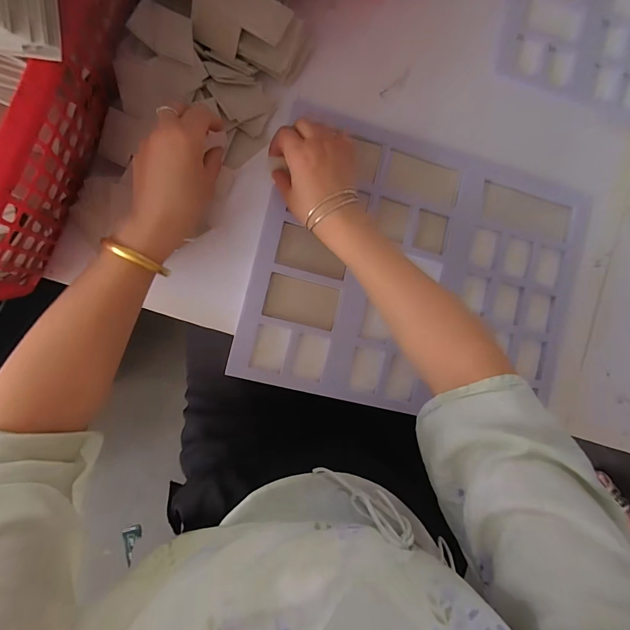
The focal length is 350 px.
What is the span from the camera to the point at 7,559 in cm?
19.6

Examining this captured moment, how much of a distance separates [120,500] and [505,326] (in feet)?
4.07

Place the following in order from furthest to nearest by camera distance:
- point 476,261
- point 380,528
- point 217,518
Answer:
point 476,261, point 217,518, point 380,528

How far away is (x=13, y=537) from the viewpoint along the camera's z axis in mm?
205

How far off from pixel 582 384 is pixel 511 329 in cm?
13.4

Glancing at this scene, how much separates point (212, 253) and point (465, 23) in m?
0.47

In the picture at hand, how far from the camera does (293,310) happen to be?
1.416 ft

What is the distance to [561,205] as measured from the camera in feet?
1.56

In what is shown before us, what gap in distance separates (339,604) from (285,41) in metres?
0.53

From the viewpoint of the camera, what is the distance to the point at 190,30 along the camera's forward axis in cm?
37.2

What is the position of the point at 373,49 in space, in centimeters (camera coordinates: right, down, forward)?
(7.7, -35.1, 45.7)

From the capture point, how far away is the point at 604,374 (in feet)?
1.63

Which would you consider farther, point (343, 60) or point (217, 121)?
point (343, 60)

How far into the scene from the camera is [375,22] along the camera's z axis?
1.510 ft

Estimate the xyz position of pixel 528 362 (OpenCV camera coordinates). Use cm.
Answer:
(29.5, 6.6, 47.9)

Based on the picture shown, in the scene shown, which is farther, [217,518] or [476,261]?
[476,261]

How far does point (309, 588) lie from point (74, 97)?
44.8cm

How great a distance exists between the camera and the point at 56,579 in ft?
0.73

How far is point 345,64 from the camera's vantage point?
446mm

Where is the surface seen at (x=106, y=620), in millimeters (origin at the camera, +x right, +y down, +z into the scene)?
(-135, 198, 225)

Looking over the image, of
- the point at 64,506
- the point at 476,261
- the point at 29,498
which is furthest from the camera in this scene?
the point at 476,261

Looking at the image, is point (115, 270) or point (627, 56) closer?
point (115, 270)

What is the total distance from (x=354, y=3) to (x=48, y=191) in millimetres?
440
